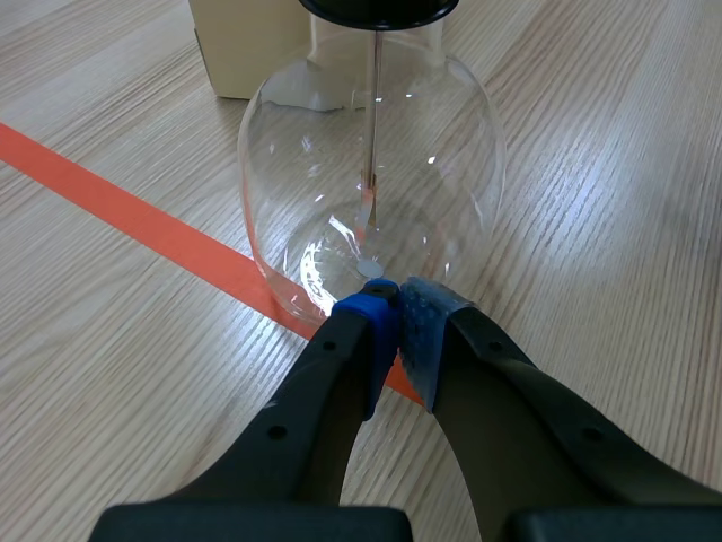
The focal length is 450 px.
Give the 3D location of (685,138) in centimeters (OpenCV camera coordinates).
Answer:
(18.0, -8.0, 24.6)

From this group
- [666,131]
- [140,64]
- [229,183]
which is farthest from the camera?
[140,64]

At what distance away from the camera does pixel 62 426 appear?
161 mm

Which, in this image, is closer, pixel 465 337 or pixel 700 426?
pixel 465 337

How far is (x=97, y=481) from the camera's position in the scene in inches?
5.95

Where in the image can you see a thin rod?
(370,123)

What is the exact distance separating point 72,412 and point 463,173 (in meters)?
0.201

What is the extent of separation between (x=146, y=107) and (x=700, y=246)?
0.305 meters

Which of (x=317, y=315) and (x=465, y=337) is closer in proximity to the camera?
(x=465, y=337)

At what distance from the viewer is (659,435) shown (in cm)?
15.8

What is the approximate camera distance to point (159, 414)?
6.43 inches

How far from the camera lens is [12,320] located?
18.5 centimetres

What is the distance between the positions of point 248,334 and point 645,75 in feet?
0.947

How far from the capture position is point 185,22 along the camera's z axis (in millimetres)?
316

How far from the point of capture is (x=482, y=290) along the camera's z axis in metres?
0.192

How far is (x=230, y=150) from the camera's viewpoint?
241 millimetres

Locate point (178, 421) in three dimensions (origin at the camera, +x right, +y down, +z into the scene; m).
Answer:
(-0.068, 0.052, 0.162)

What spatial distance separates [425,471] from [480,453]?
69 millimetres
